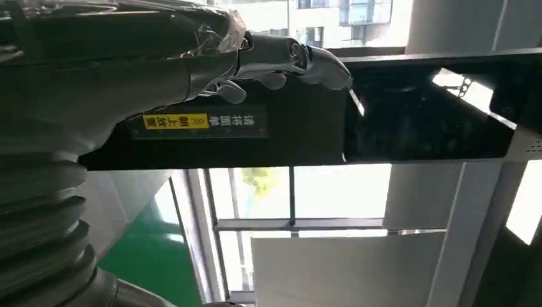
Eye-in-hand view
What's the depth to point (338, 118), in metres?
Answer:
It's about 0.380 m away.
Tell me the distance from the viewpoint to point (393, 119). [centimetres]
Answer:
Looks like 38.1 cm.
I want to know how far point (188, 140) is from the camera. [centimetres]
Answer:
Around 40.8 cm.
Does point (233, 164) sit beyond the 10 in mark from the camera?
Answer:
Yes
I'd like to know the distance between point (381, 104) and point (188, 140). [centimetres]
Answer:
28.0 cm or so.
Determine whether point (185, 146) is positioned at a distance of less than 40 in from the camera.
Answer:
Yes
